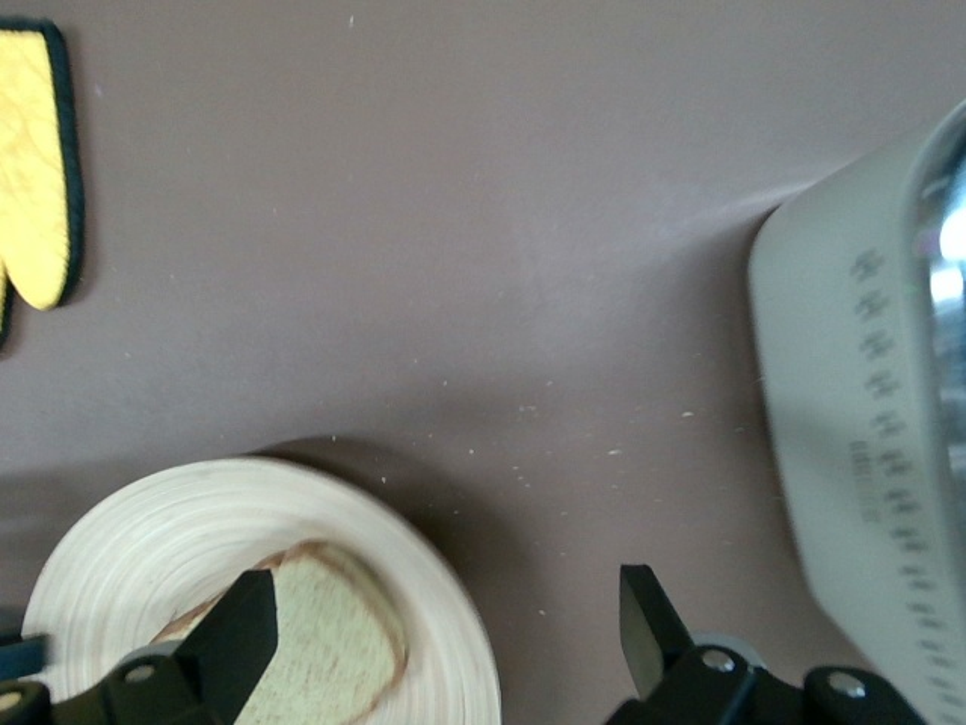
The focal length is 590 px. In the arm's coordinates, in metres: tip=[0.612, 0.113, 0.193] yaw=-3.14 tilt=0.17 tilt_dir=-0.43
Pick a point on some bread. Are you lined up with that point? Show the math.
Bread: pixel (340, 656)
Spot straight below the gripper: (515, 449)
Error right in the image ≈ -0.098 m
Error up in the image ≈ -0.114 m
Image right, in the arm's axes = (cos(yaw), sin(yaw)) = (cos(-3.14), sin(-3.14)) = (-1.000, -0.002)
Image up, in the arm's axes = (-sin(yaw), cos(yaw)) = (0.002, -1.000)
Move = error right * image right + error up * image up = -0.098 * (-1.000, -0.002) + (-0.114) * (0.002, -1.000) = (0.098, 0.114) m
New position = tip + move = (0.612, 0.113) + (0.098, 0.114) = (0.710, 0.227) m
Length of the move = sqrt(0.098^2 + 0.114^2) = 0.150 m
Lined up (within 0.02 m)? 0.150 >= 0.02, so no
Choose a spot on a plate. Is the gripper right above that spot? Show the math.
Plate: pixel (166, 542)
Spot straight below the gripper: (515, 449)
Error right in the image ≈ -0.214 m
Error up in the image ≈ -0.057 m
Image right, in the arm's axes = (cos(yaw), sin(yaw)) = (cos(-3.14), sin(-3.14)) = (-1.000, -0.002)
Image up, in the arm's axes = (-sin(yaw), cos(yaw)) = (0.002, -1.000)
Move = error right * image right + error up * image up = -0.214 * (-1.000, -0.002) + (-0.057) * (0.002, -1.000) = (0.214, 0.057) m
New position = tip + move = (0.612, 0.113) + (0.214, 0.057) = (0.826, 0.170) m
Length of the move = sqrt(0.214^2 + 0.057^2) = 0.221 m
Lined up (within 0.02 m)? 0.221 >= 0.02, so no
